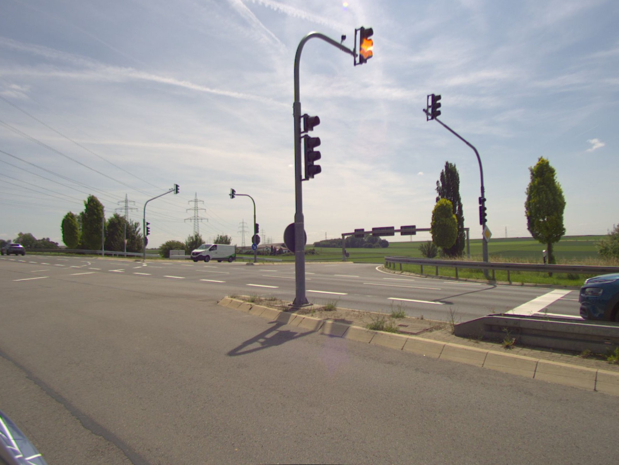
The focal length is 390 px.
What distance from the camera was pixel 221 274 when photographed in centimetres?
2043

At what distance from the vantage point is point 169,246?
77.8m

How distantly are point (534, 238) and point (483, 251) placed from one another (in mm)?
4218

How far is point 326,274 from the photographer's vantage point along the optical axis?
72.7ft

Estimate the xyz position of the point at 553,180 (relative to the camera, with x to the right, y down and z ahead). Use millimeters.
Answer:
(12198, -2530, 19344)

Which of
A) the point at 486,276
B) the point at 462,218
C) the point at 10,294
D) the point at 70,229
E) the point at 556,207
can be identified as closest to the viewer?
the point at 10,294

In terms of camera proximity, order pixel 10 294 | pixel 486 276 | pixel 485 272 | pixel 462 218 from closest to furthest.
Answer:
1. pixel 10 294
2. pixel 486 276
3. pixel 485 272
4. pixel 462 218

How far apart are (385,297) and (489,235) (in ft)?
32.3

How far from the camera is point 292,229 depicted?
7810mm

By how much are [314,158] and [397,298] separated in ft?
16.5

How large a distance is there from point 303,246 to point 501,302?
5.95 meters

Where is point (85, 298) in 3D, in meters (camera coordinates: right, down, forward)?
(-6.03, 1.73, 10.37)

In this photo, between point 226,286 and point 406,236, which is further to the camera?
point 406,236

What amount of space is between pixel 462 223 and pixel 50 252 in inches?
2163

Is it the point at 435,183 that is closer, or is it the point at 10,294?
the point at 10,294

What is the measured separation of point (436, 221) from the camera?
112ft

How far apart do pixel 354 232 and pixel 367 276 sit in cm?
5900

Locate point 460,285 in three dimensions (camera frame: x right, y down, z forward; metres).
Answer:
(6.16, 2.11, 15.80)

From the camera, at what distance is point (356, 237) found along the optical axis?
261ft

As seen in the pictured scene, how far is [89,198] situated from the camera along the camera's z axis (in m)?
61.0

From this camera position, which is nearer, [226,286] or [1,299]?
[1,299]

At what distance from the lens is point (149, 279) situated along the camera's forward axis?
16500mm

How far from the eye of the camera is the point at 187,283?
15233 mm
